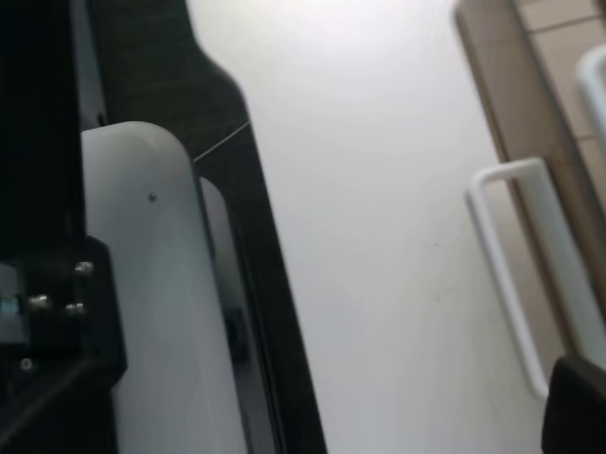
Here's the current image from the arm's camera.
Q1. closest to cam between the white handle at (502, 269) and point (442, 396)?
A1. The white handle at (502, 269)

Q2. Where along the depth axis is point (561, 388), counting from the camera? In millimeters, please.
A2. 113 mm

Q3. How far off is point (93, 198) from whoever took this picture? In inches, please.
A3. 22.6 in

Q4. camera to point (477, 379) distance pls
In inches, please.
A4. 14.9 in

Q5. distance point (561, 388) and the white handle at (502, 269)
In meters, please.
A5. 0.151 m

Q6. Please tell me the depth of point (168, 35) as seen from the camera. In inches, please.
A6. 50.9 in

